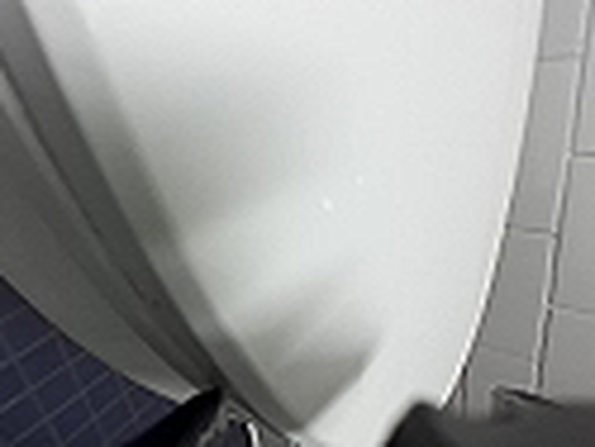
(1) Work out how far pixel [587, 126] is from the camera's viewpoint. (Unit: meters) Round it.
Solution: 0.37 metres, roughly.
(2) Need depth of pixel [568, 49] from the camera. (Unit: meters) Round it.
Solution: Pixel [568, 49] sits about 0.36 metres away.
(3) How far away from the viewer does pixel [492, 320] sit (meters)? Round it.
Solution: About 0.49 metres.
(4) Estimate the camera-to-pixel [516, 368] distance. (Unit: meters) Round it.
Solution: The depth is 0.49 metres.
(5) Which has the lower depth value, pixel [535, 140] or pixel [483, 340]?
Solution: Pixel [535, 140] is closer to the camera.
